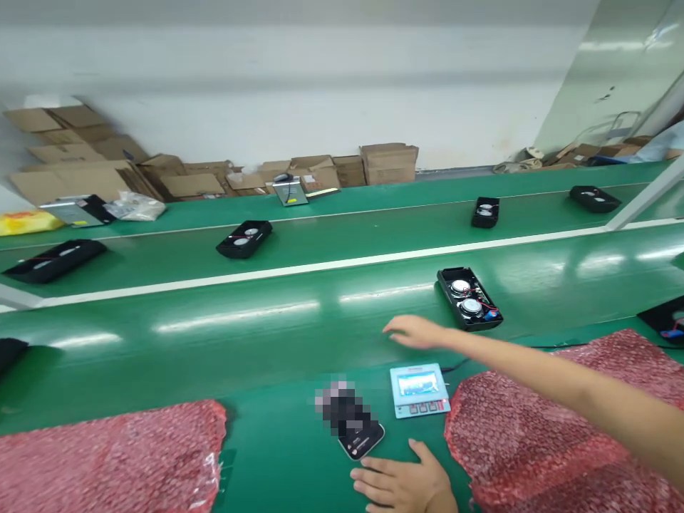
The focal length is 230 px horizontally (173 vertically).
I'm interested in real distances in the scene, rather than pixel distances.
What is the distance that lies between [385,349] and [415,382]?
0.484 ft

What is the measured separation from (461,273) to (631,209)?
0.781 metres

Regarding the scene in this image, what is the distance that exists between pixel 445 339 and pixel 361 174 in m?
3.096

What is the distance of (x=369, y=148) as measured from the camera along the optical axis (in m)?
2.555

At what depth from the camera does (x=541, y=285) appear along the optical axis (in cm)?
58.3

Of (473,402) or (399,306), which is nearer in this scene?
(473,402)

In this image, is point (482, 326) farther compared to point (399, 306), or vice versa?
point (399, 306)

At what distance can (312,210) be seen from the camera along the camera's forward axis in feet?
4.068

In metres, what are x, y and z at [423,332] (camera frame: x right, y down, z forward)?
(0.153, 0.192, 0.404)

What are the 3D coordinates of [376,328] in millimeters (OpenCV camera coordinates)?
(96, 261, 611)

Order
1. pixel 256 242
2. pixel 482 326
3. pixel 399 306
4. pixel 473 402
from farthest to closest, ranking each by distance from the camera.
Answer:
pixel 256 242
pixel 399 306
pixel 482 326
pixel 473 402

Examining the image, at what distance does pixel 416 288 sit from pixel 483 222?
1.617ft

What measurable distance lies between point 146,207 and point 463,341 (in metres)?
1.654

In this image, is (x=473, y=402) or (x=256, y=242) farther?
(x=256, y=242)

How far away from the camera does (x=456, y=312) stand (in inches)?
20.89

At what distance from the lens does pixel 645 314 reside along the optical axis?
0.437 meters

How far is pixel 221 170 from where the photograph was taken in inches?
129.51

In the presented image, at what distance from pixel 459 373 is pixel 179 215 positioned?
1596mm

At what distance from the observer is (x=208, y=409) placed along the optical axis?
0.518m

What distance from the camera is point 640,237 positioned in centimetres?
70.3

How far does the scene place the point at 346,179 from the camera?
10.468ft

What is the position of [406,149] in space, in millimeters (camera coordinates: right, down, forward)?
(768, -1677, 2561)

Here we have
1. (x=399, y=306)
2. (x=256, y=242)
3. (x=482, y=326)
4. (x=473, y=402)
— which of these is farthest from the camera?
(x=256, y=242)
